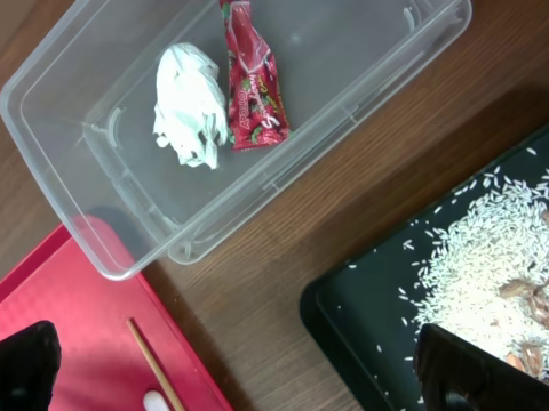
<question>Which horizontal direction does the red wrapper take toward the black tray seen at x=352, y=307 in this image, right or left?</question>
<answer>right</answer>
<question>Direction check: does moving the white tissue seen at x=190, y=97 to the black tray seen at x=352, y=307 mean going left or right in the image?</question>
<answer>right</answer>
<question>Picture-wise, is the white tissue up or down from the black tray seen at x=352, y=307?</question>
<answer>up</answer>
<question>Tell me whether the black tray seen at x=352, y=307 needs to go down or up in the image to reach the red wrapper.</question>
<answer>up</answer>
